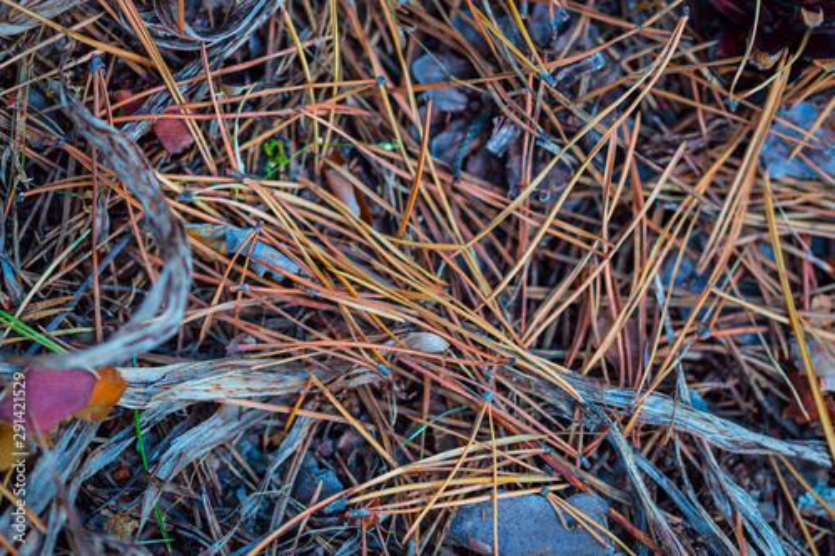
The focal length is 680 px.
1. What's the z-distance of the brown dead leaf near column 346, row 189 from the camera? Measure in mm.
194 millimeters from the camera.
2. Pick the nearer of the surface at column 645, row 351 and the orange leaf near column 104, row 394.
The orange leaf near column 104, row 394 is closer.
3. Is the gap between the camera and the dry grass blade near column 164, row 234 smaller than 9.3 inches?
Yes.
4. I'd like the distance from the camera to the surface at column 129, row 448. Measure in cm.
It's about 17.8 centimeters away.
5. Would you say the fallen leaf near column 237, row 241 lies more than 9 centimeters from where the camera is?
Yes.
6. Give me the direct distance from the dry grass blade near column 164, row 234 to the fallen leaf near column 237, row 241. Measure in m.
The distance is about 0.036 meters.
